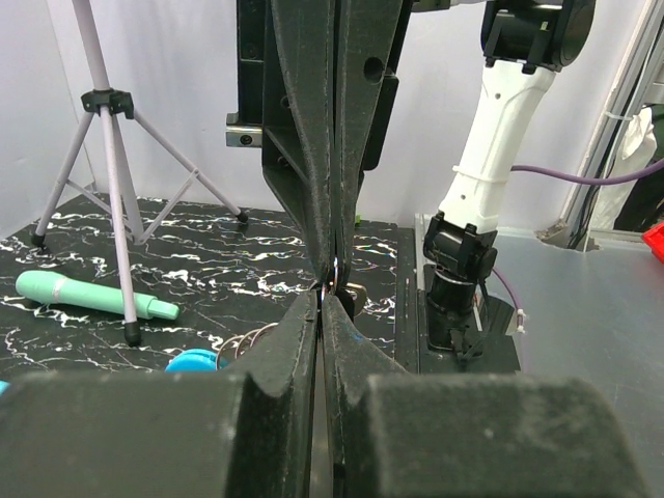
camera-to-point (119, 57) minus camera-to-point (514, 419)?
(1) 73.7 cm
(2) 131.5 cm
(1) 73.7 cm
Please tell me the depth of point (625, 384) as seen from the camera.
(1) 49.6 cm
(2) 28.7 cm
(1) 49.6 cm
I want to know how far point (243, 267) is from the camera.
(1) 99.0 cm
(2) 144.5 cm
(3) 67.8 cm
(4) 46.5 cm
(3) 67.8 cm
